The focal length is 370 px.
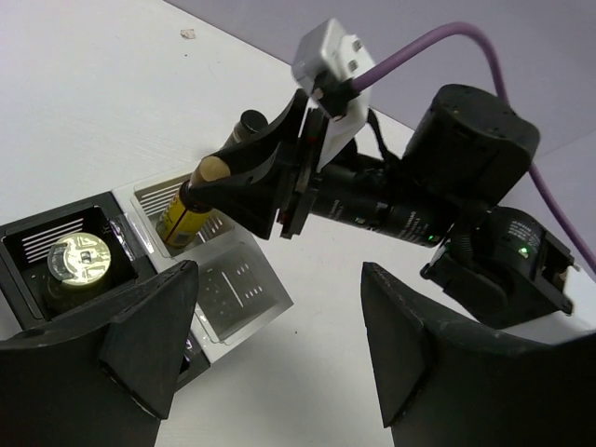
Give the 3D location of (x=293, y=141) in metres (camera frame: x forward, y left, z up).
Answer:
(0.287, -0.002, 0.067)

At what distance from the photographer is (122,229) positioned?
1.095 feet

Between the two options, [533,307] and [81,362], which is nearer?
[81,362]

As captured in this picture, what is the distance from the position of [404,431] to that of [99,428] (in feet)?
0.232

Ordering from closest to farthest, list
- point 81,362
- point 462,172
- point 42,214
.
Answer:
1. point 81,362
2. point 462,172
3. point 42,214

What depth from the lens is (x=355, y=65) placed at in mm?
206

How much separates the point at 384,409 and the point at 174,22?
70.0 centimetres

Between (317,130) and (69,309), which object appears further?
(69,309)

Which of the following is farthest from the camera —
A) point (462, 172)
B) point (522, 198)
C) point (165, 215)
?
point (522, 198)

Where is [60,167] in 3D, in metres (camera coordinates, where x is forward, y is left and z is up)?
(0.451, 0.286, 0.075)

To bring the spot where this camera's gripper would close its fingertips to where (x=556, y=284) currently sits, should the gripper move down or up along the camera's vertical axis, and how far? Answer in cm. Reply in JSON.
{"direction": "down", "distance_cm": 2.4}

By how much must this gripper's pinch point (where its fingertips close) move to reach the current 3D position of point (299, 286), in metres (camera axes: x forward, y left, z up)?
(0.409, -0.018, -0.073)

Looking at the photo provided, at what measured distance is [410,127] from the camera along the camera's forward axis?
867 mm

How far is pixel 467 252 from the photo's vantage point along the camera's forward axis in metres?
0.254

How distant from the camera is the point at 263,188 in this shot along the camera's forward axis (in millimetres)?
264

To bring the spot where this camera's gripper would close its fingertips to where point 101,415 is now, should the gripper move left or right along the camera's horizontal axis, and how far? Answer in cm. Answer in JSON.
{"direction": "left", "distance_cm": 3.5}

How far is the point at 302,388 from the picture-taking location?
1.641 feet

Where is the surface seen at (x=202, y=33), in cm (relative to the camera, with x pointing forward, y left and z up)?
(65.1, 15.9, 34.7)

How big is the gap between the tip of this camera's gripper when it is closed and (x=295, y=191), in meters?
0.110

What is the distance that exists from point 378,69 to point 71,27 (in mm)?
540

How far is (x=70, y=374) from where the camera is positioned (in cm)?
6.6

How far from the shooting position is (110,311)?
0.296ft

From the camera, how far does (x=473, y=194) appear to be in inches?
9.48

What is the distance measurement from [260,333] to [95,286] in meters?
0.246

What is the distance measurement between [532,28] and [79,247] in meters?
0.790

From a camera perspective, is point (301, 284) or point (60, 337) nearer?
point (60, 337)

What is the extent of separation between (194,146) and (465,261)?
431mm
